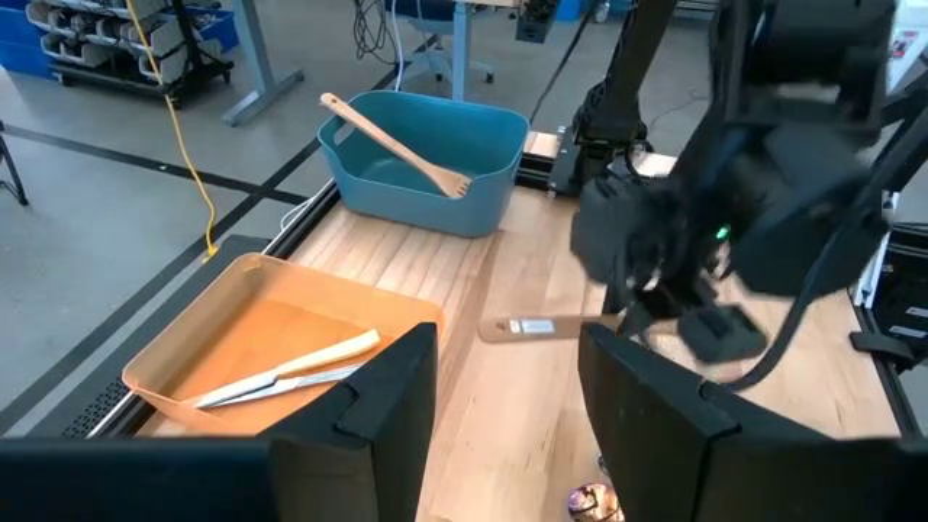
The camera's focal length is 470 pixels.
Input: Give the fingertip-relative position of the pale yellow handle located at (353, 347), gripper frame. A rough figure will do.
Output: Left 14 cm; down 20 cm; forward 35 cm.
